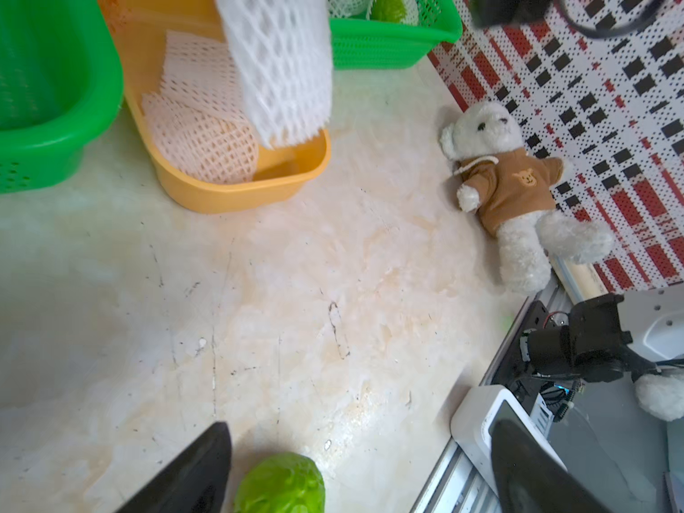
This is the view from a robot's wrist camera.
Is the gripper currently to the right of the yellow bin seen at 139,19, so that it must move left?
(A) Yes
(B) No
A
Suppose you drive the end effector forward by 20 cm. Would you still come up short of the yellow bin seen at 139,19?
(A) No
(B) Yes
B
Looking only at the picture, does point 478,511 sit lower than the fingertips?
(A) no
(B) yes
B
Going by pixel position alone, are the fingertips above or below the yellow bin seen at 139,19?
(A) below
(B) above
A
